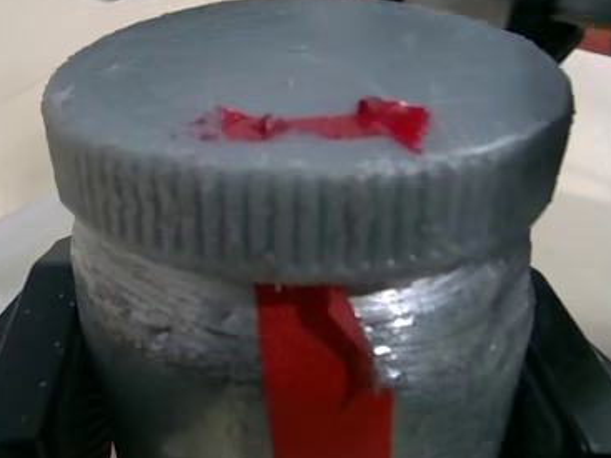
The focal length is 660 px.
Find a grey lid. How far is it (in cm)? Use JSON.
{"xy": [278, 55], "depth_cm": 6.8}
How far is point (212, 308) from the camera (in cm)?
5.6
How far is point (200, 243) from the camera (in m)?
0.054
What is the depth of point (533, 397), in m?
0.062
